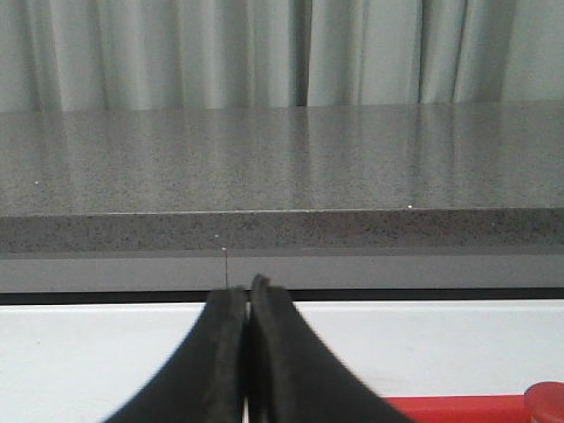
Is the point at (146, 312) more remote from the camera than the red tray near (445, 411)? True or false?
true
So how far away from us is the point at (201, 97) in this picture?
108.4 centimeters
From the camera, how far is the point at (143, 234)?
56.1 centimeters
how far away is the point at (235, 22) from the camera in this shot
104.2 centimeters
Work out how far the point at (398, 316) is from the camera's viewpoint.
56.0 centimeters
Let me know the depth of the point at (71, 234).
56.0 centimeters
How far away does the point at (474, 103) sit from the point where this was shot?
108.5 centimeters
